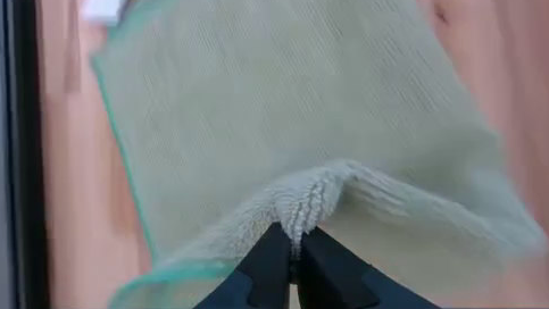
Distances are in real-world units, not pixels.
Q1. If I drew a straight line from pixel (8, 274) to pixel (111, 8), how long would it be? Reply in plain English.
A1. Roughly 23.9 centimetres in a straight line.

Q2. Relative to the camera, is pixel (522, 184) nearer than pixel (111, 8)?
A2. yes

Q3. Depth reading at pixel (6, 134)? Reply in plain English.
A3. Roughly 28.7 centimetres.

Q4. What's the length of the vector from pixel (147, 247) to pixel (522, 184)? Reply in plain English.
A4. Close to 21.8 centimetres.

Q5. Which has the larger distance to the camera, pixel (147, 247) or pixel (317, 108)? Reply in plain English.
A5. Pixel (147, 247) is the farther one.

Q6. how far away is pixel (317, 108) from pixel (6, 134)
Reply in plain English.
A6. 25.4 centimetres or so.

